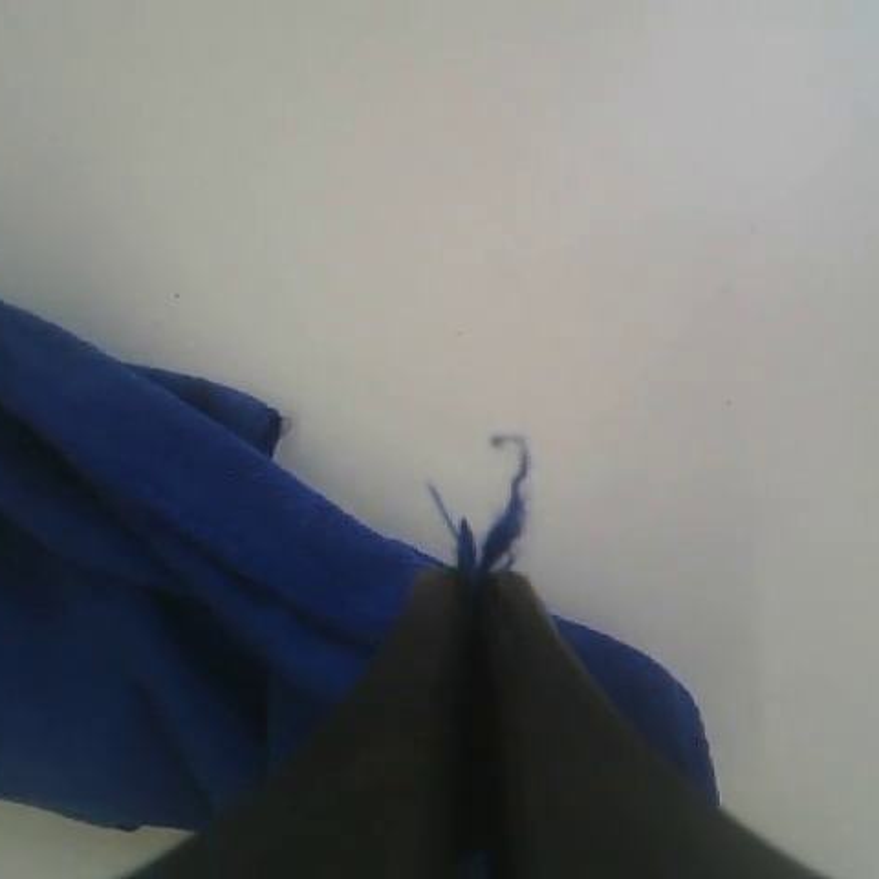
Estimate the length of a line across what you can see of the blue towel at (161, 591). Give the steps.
True size: about 12.6 cm
Opposite edges: (161, 372), (161, 824)
Size in the image = 824 - 372 = 452 px
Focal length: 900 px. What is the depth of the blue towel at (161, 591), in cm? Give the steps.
Depth = focal length * true size / size in the image = 900 * 12.6 / 452 = 25.1 cm
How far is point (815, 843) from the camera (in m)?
0.27
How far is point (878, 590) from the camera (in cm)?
29.2
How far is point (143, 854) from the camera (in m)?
0.25
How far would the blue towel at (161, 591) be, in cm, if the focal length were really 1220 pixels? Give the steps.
Depth = focal length * true size / size in the image = 1220 * 12.6 / 452 = 34.0 cm
